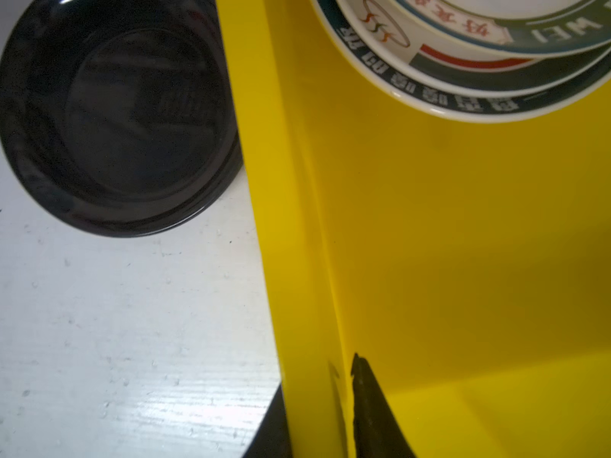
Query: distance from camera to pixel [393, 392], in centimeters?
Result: 14.5 cm
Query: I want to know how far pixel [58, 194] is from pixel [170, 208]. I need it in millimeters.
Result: 64 mm
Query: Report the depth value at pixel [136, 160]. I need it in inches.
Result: 6.5 in
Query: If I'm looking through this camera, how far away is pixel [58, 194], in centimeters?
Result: 15.8 cm
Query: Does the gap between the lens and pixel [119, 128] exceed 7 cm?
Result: Yes
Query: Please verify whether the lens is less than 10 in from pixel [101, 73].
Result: Yes
